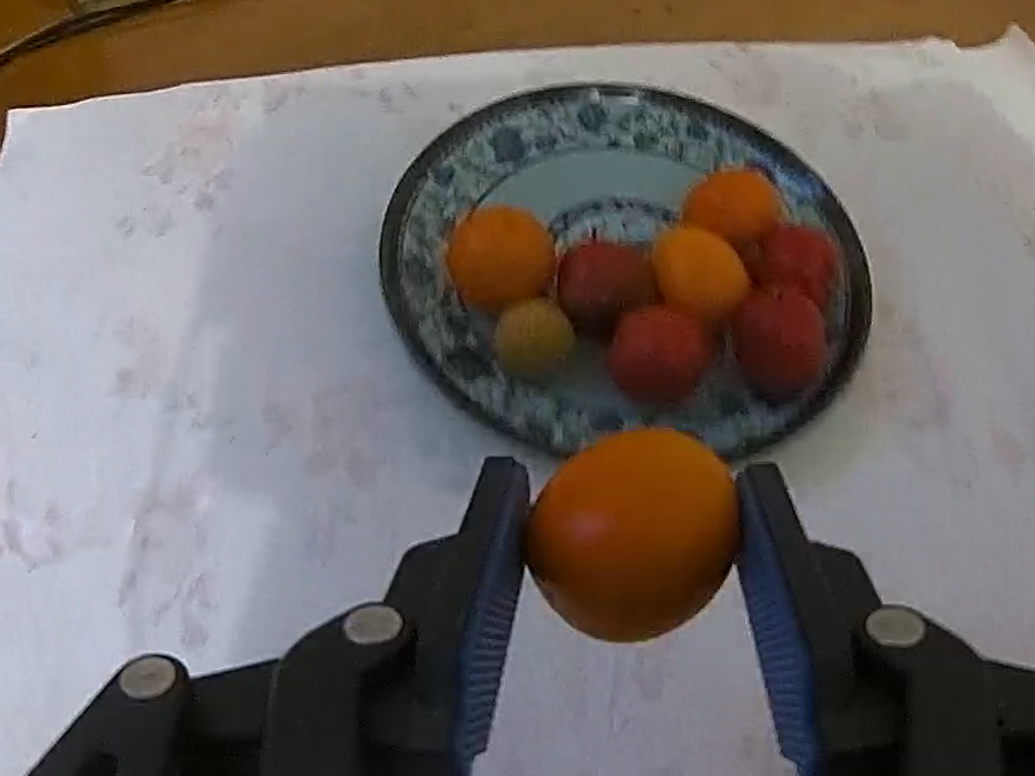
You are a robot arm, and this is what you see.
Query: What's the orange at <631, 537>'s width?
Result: Around 3.3 cm
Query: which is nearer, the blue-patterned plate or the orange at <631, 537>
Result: The orange
